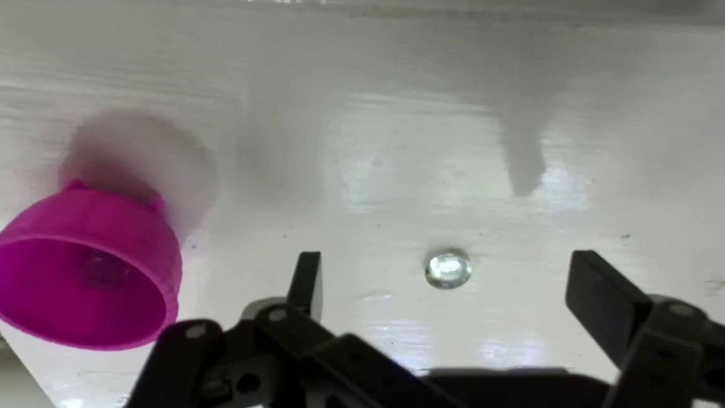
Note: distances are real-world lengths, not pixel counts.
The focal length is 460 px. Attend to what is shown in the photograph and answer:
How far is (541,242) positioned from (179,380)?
146 millimetres

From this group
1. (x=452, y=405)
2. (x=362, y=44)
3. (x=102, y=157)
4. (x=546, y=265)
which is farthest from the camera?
(x=546, y=265)

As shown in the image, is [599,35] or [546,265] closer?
[599,35]

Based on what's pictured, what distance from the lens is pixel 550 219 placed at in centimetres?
17.8

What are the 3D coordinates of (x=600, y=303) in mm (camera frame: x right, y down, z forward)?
(72, 30, 139)

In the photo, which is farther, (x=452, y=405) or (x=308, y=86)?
(x=308, y=86)

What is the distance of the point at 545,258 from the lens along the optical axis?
0.192m

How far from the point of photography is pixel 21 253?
0.148 meters

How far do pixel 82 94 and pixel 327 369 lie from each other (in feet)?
0.364

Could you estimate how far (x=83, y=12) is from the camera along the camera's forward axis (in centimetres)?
12.2

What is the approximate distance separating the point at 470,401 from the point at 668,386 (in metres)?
0.035

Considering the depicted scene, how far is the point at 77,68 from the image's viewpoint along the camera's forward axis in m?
0.131

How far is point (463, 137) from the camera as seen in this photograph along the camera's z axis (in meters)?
0.152

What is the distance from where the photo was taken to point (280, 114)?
5.65 inches

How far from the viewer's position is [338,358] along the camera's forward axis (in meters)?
0.091

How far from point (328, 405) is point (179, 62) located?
10.1 cm

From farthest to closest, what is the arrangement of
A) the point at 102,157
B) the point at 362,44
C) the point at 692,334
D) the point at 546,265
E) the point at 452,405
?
the point at 546,265 > the point at 102,157 > the point at 362,44 > the point at 692,334 > the point at 452,405

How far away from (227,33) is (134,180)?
6.4cm

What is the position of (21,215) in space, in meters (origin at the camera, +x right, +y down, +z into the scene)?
(-0.102, 0.004, 0.138)

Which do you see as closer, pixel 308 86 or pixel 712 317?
pixel 308 86

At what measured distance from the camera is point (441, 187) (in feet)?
0.542

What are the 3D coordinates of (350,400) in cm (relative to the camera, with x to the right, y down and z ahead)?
(-0.2, 3.6, 8.3)

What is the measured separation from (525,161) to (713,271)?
4.59 inches
